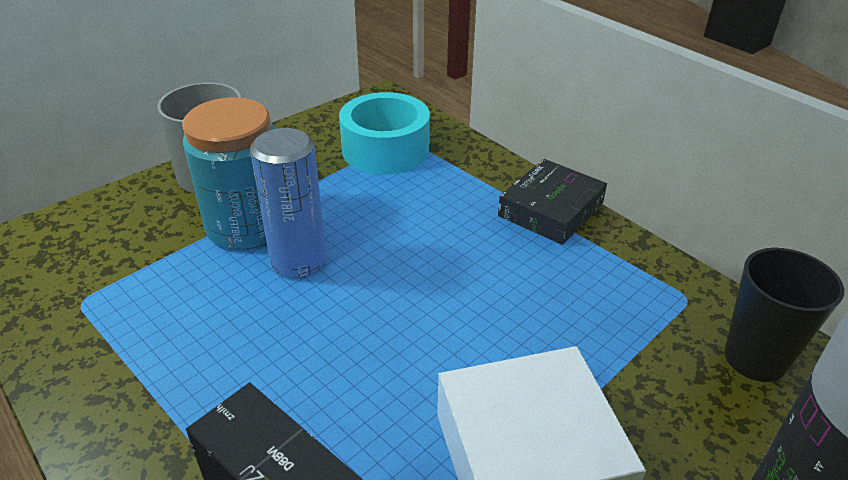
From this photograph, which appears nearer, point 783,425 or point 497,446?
point 783,425

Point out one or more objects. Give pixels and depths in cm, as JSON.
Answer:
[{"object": "box", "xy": [552, 200], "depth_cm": 69.9}, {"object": "can", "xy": [289, 201], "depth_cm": 58.8}]

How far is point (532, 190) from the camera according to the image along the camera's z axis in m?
0.712

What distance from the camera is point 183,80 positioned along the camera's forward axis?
33.76 inches

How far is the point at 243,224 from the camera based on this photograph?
65.4 cm

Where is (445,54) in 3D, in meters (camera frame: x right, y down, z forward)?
(0.098, -0.845, 3.170)

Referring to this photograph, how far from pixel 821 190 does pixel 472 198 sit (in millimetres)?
366

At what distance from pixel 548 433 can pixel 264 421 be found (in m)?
0.210

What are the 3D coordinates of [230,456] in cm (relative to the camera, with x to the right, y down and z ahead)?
(-8.7, 9.7, 31.3)

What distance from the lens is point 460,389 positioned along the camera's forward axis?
487mm

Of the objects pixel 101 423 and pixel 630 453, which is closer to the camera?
pixel 630 453

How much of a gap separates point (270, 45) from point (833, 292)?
0.706 metres

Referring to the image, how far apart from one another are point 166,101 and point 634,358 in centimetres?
53.3

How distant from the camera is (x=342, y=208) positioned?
28.81 inches

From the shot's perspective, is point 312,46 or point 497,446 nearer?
point 497,446

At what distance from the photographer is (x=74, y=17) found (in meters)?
0.740

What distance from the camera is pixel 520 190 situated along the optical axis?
2.337 ft

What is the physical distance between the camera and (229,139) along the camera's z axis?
0.600 meters
